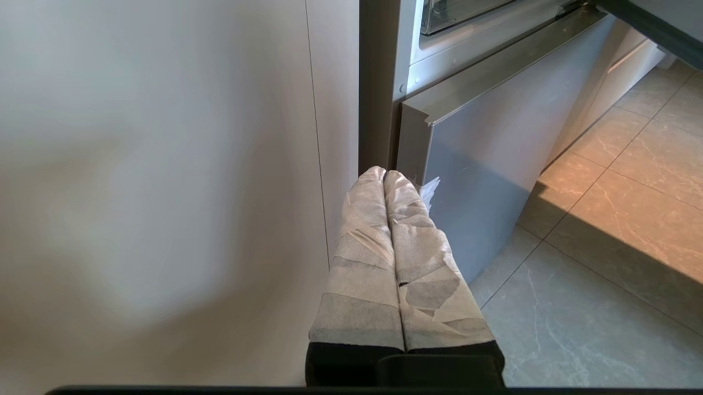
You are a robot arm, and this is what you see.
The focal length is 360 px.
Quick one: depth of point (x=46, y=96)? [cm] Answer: 22.5cm
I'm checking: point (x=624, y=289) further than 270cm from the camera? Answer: no
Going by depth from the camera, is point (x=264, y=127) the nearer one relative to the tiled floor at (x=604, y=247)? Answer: yes
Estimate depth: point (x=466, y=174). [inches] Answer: 22.9in
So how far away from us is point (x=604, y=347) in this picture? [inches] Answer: 40.3in
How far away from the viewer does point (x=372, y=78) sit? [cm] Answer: 44.6cm
